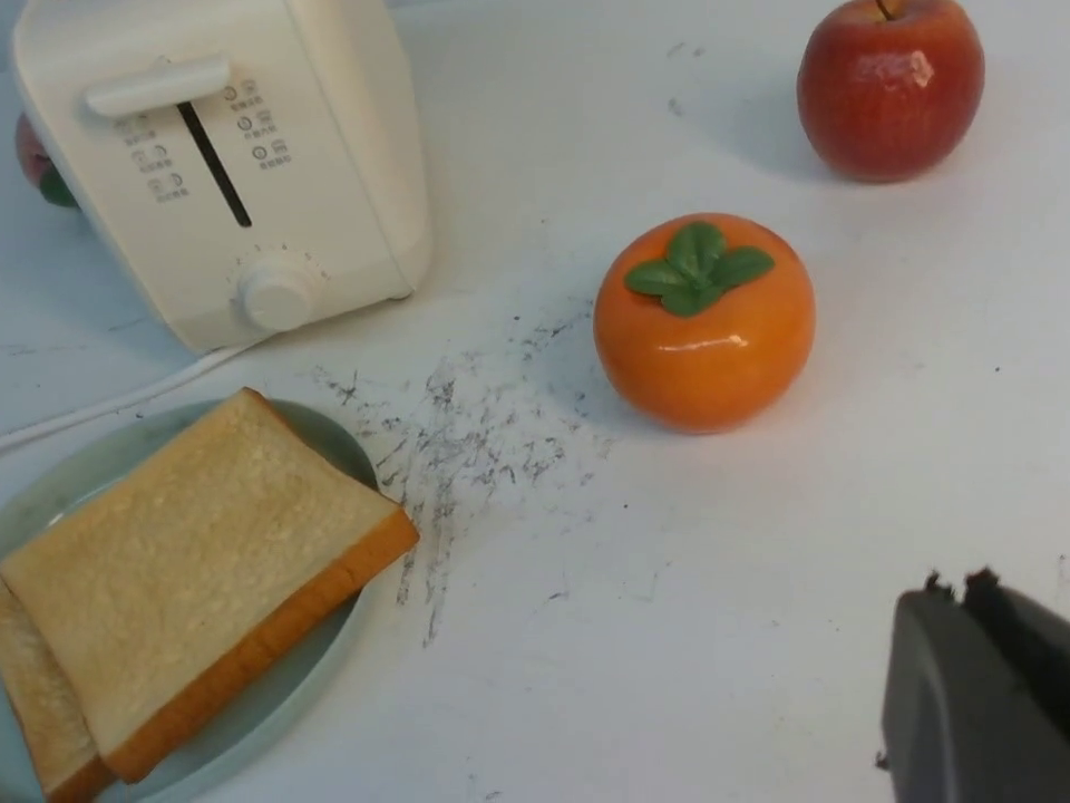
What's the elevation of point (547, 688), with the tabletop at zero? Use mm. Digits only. 0
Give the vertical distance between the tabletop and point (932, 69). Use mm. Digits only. 59
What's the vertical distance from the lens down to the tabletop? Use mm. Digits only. 276
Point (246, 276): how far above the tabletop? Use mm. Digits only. 56
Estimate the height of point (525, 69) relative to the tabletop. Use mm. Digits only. 0
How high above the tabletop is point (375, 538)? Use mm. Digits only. 36
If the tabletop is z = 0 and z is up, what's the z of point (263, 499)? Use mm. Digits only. 37
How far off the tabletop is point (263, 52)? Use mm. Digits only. 140
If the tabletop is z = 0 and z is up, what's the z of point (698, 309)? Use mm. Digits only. 56
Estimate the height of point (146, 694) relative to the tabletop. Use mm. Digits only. 36
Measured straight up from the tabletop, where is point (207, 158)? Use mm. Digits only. 108
